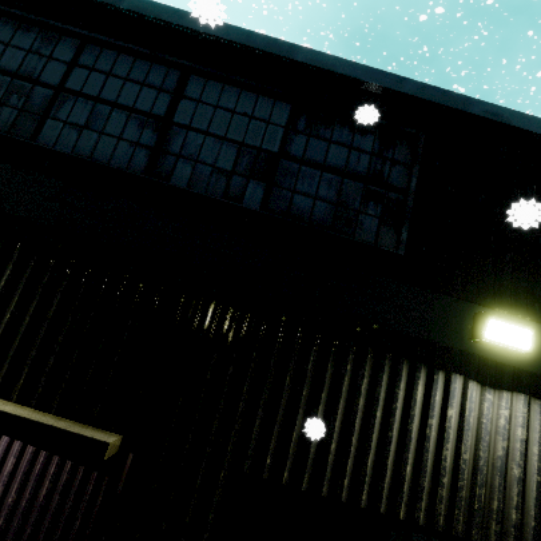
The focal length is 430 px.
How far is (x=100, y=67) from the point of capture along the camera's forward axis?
4508 millimetres

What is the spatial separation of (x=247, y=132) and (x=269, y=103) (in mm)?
457

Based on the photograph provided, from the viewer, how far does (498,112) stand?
15.6 feet

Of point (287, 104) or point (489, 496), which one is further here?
point (287, 104)

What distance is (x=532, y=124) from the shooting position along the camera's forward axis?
15.6ft

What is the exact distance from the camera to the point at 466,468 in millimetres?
3792

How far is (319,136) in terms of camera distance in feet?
15.3

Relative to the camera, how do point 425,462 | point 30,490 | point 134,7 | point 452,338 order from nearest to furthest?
point 425,462, point 452,338, point 134,7, point 30,490

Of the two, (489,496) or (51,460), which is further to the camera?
(51,460)

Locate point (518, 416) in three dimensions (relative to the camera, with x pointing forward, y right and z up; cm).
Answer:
(399, 220, -129)

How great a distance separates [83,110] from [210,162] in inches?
57.1

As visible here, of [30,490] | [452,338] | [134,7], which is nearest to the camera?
[452,338]

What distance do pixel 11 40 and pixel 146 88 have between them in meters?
1.57

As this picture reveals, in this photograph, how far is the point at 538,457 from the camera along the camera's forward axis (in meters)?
3.91

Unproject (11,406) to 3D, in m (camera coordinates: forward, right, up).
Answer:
(3.17, -1.98, -1.03)

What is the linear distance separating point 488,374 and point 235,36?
4.22 metres

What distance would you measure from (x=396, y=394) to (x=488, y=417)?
0.85 meters

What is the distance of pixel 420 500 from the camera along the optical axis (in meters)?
3.66

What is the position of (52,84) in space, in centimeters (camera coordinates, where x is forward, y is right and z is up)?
(436, -232, 198)

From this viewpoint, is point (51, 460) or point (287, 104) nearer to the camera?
point (287, 104)

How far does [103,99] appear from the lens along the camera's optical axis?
441 cm

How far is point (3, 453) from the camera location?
4.98 meters

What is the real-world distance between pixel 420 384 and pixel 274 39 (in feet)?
12.5
